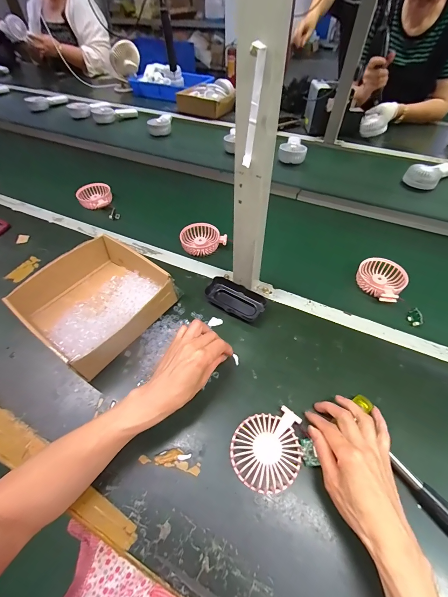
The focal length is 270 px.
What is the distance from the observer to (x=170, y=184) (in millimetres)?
1521

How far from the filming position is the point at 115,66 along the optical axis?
50.57 inches

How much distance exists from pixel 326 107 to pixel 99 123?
90.9 centimetres

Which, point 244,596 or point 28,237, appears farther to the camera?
point 28,237

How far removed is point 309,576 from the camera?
11.39 inches

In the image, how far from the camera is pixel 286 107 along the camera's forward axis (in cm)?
123.6

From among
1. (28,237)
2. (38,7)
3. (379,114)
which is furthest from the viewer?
(38,7)

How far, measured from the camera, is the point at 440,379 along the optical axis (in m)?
0.403

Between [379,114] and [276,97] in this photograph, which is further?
[379,114]

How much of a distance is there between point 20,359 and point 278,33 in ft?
1.859

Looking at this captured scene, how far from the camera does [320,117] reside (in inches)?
37.95

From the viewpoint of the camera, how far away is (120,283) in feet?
1.723

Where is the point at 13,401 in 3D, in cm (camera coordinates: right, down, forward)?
(-31.4, 15.4, 40.6)

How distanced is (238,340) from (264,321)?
5.9 centimetres

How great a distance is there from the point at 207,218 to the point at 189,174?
0.947 ft

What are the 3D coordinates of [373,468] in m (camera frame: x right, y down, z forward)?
(0.159, 0.180, 0.289)

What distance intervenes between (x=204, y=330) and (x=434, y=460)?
0.337 metres

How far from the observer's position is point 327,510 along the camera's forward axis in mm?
321

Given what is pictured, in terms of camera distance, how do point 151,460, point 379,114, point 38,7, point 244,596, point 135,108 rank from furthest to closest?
point 38,7 → point 135,108 → point 379,114 → point 151,460 → point 244,596

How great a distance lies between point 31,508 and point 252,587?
0.809 ft

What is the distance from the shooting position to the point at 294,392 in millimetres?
403

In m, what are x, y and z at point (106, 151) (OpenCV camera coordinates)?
(-0.553, -0.693, 1.285)

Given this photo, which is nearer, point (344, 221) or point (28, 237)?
point (28, 237)
